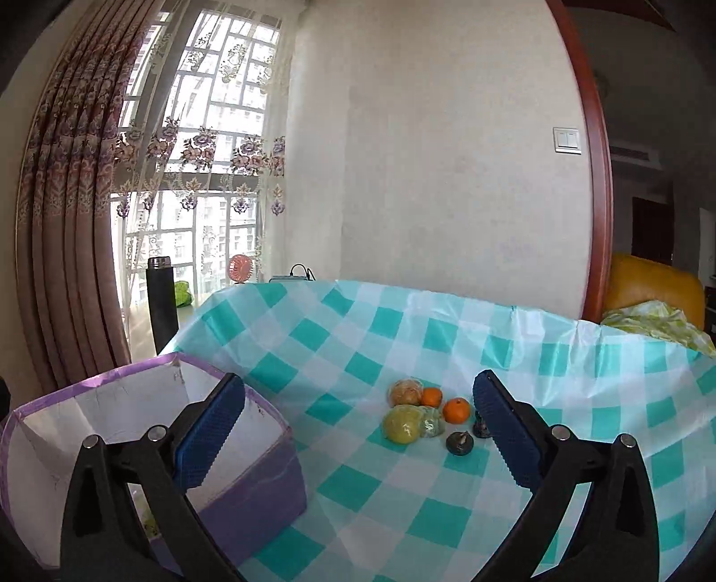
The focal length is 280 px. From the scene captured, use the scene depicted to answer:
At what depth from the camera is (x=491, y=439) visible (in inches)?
13.33

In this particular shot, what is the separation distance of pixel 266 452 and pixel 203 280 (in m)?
1.21

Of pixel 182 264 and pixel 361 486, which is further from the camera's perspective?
pixel 182 264

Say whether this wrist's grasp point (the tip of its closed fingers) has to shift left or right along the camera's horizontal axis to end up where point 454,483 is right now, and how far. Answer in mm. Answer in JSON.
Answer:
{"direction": "right", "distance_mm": 114}

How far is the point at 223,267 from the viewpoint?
48.70 inches

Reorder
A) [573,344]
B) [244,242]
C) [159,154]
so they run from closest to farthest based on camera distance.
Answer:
[573,344]
[159,154]
[244,242]

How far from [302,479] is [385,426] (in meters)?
0.17

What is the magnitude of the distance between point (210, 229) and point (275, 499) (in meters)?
1.24

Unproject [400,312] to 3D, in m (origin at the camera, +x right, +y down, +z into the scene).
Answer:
(0.080, 0.029, 0.540)

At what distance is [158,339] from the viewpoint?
47.0 centimetres

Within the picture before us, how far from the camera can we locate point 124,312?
0.69 m

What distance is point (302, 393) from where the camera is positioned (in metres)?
0.42

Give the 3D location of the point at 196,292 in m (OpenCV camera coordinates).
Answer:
(-0.779, -0.025, 1.149)

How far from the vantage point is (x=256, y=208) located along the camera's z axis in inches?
45.64

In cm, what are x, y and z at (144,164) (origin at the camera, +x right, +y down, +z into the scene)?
(-75.7, -46.7, 66.4)

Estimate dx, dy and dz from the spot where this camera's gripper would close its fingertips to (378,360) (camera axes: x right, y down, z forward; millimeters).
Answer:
(34, 81, 379)

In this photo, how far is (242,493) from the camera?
0.486 feet

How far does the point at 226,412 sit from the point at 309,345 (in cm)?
38.5

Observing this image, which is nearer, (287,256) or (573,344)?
(573,344)

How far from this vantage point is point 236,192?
1.04 meters

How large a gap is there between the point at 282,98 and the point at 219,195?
53.3 centimetres

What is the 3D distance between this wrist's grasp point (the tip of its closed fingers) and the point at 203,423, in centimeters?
7.7

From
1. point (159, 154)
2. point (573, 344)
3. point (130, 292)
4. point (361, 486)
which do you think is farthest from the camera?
point (130, 292)

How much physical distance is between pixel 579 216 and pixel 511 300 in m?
0.36

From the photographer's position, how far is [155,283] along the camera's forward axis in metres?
0.45

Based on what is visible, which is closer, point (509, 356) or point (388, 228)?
point (509, 356)

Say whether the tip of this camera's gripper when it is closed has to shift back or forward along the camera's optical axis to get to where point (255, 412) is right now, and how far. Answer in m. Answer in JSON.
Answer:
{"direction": "forward", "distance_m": 0.137}
